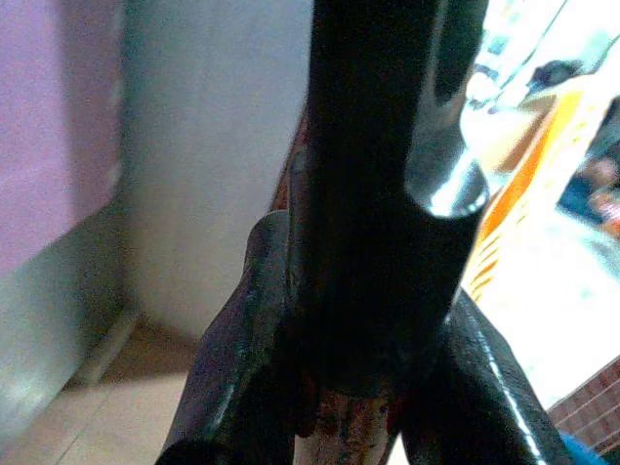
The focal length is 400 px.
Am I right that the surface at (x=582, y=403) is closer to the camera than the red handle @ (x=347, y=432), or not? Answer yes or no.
no

